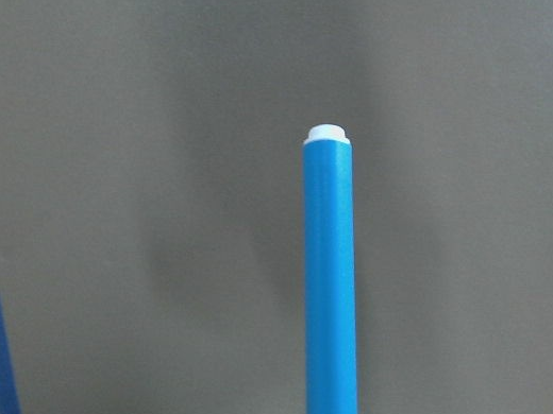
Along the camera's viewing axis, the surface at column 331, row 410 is 14 centimetres out.
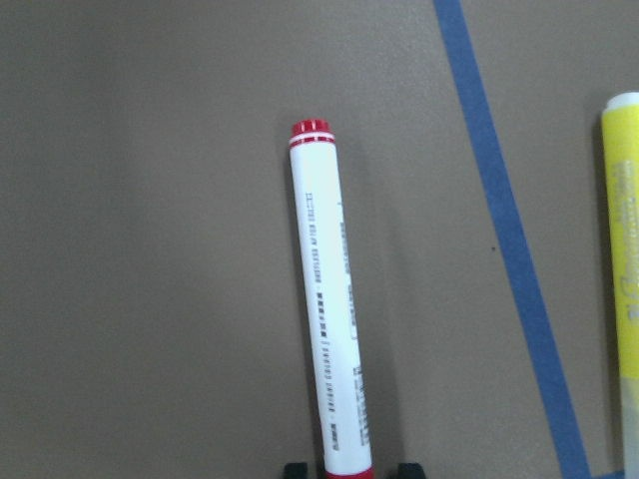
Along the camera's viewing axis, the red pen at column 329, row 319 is 14 centimetres out.
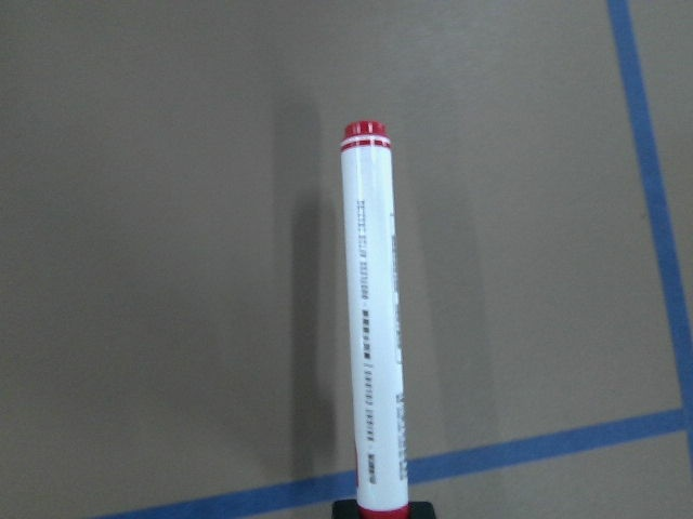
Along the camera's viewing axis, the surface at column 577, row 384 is 19 centimetres out.
